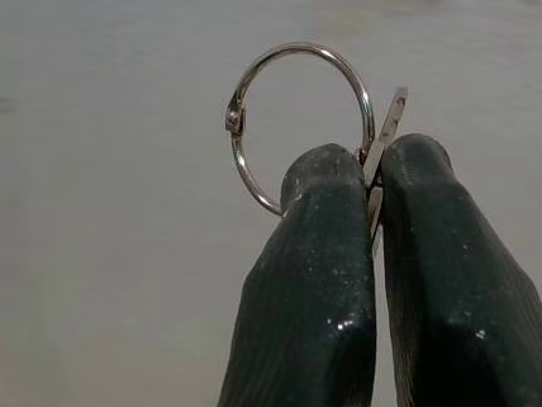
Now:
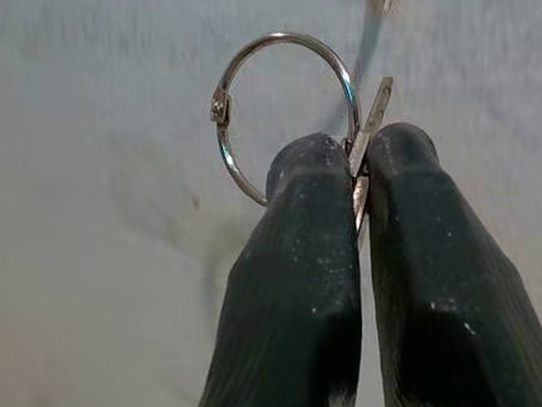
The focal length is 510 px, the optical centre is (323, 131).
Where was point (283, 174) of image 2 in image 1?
on the gripper
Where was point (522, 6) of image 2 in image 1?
out of view
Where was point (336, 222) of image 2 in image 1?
on the gripper
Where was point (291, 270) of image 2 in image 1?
on the gripper
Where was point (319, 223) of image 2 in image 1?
on the gripper
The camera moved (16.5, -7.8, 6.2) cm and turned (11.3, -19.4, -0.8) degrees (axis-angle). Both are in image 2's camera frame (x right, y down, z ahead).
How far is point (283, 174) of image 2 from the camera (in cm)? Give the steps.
Match in image 1: it moves with the camera, so can't triangulate
Estimated depth ≈ 8.3 cm
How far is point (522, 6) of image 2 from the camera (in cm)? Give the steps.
Match in image 1: out of view, so can't triangulate
Estimated depth ≈ 12.9 cm
